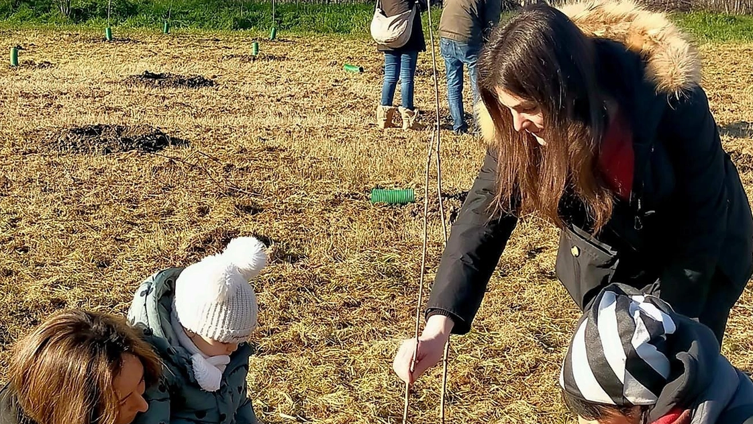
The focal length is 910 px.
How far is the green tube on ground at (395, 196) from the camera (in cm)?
565.6
